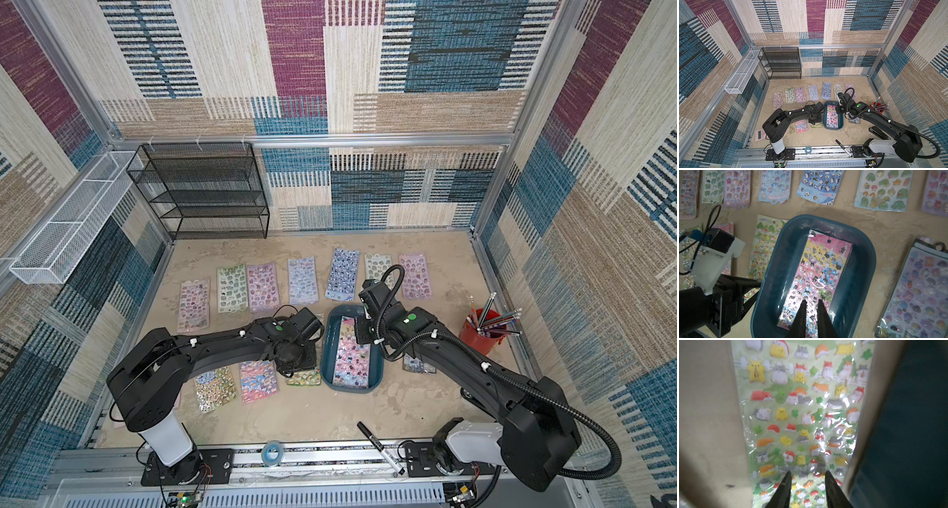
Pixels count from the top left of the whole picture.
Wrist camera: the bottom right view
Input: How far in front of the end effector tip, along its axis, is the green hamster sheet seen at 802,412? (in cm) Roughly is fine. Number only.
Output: 1
